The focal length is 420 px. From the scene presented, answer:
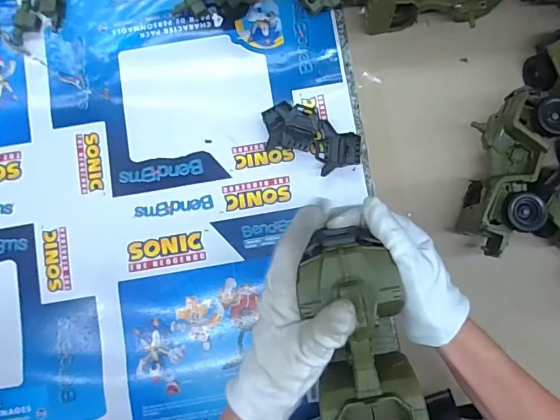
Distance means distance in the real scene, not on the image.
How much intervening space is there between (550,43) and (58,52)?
2.033 feet

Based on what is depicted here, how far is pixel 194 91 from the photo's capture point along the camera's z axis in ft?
1.840

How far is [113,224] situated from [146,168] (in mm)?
82

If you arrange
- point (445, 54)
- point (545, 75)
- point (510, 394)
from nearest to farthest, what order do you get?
1. point (510, 394)
2. point (545, 75)
3. point (445, 54)

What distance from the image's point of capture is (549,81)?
481 mm

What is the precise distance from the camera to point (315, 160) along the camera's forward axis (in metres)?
0.537

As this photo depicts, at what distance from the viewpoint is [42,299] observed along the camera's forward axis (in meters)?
0.538

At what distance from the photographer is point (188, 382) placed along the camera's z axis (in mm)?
513

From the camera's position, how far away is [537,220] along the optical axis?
0.434 meters

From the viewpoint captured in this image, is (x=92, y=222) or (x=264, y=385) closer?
(x=264, y=385)

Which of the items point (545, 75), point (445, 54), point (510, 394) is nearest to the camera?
point (510, 394)

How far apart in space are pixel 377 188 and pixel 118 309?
357mm

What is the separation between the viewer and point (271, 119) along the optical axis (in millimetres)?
531

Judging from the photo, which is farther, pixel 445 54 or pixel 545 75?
pixel 445 54

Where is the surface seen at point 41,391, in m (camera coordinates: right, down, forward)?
(-0.286, 0.218, 0.525)

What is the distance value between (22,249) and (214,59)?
346 mm

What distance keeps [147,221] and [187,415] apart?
0.792 feet

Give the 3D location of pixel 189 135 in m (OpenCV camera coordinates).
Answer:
(-0.116, -0.097, 0.555)

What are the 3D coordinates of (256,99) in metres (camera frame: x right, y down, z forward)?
(-0.030, -0.144, 0.552)

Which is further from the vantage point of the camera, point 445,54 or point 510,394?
point 445,54

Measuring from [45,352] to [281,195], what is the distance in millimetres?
347

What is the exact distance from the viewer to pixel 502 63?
52.3cm

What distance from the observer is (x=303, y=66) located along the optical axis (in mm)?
552
